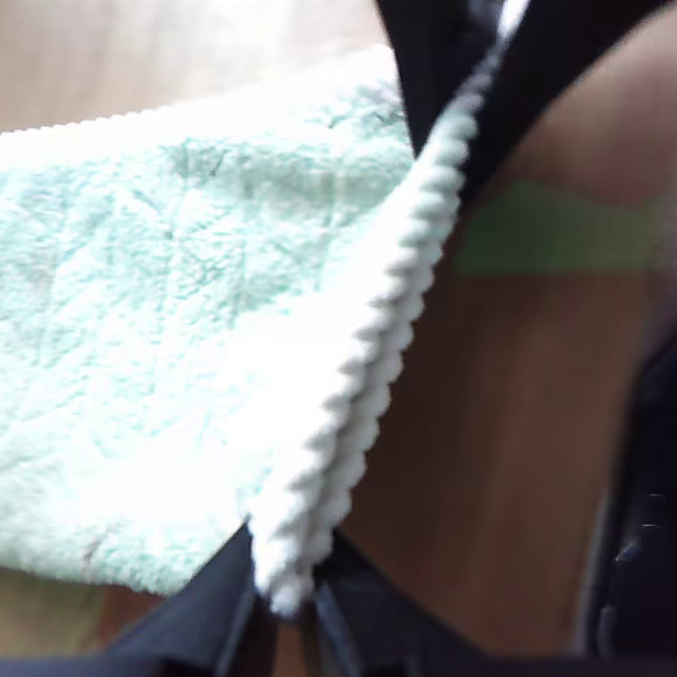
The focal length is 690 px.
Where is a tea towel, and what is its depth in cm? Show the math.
Position in the image: (52, 366)
Opposite edges: (49, 577), (143, 111)
Size in pixels = √((143 - 49)² + (577 - 111)²) = 475 px
True size ≈ 13.7 cm
Distance from the camera = focal length × true size / size in pixels = 690 × 13.7 / 475 = 19.9 cm
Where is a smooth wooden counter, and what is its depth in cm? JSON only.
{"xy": [40, 61], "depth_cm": 24.8}
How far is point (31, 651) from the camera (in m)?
0.200
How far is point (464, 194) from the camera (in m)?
0.140
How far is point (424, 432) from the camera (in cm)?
15.5
